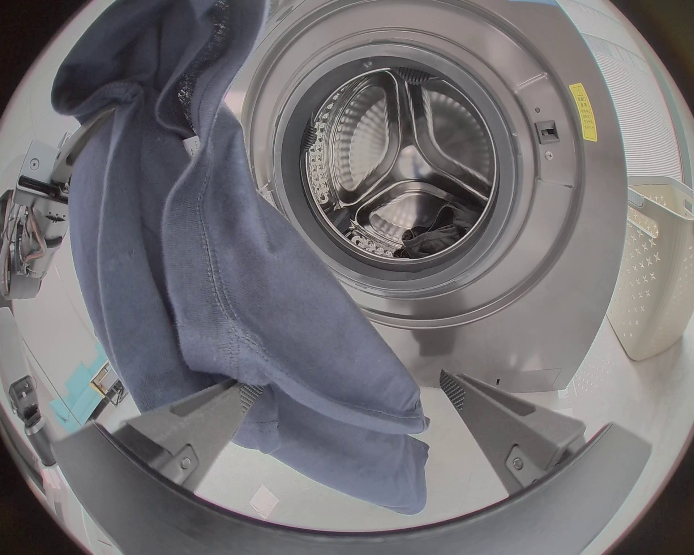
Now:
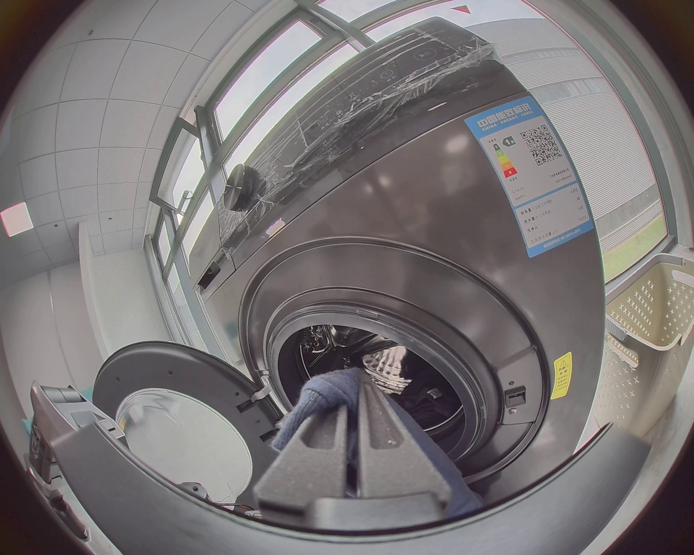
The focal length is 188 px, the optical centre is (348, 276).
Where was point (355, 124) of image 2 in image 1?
out of view
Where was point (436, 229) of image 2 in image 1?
out of view
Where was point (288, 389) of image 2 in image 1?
[291, 196]
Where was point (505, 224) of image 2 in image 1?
out of view
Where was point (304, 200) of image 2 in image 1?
out of view
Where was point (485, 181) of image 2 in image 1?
out of view
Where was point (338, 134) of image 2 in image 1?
out of view
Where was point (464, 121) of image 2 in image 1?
out of view
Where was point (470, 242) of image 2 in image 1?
out of view
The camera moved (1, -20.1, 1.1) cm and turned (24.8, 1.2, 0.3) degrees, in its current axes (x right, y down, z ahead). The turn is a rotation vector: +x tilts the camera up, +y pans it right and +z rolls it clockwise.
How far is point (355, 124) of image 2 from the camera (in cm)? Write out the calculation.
Same point in image 1: out of view, so can't triangulate
Depth by eye ≈ 12.8 cm
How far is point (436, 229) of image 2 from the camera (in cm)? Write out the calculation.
Same point in image 1: out of view, so can't triangulate
Depth by eye ≈ 13.1 cm
